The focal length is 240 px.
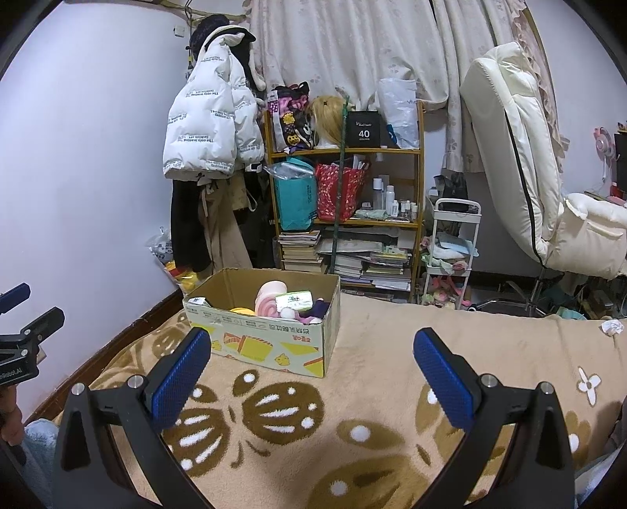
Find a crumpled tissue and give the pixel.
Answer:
[612,326]

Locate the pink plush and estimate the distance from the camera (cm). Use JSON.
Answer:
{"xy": [269, 299], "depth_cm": 40.8}

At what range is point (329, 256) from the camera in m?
1.209

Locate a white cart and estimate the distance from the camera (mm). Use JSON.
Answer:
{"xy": [451, 251], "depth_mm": 870}

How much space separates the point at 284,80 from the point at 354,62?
15.20 inches

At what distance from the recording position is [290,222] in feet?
3.641

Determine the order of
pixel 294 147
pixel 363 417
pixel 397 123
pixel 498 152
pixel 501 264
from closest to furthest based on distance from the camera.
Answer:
1. pixel 363 417
2. pixel 498 152
3. pixel 397 123
4. pixel 294 147
5. pixel 501 264

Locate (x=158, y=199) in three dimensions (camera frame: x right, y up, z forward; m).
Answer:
(-0.824, 0.322, 1.078)

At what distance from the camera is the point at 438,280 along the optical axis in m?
1.112

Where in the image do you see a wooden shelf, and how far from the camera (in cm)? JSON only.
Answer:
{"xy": [385, 224], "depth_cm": 102.3}

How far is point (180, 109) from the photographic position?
68.7 cm

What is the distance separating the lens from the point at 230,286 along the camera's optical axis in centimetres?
49.4

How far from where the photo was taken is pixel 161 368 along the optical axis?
6.9 cm

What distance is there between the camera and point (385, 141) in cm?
93.6

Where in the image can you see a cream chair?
(522, 165)

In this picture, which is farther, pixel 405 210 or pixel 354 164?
pixel 405 210

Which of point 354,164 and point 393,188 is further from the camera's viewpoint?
point 393,188

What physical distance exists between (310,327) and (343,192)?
0.813m

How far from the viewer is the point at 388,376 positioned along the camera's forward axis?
337mm

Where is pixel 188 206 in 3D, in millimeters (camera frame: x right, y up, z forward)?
(-562, 245, 979)

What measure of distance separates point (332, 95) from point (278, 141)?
387mm

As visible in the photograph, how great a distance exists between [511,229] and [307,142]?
0.946m
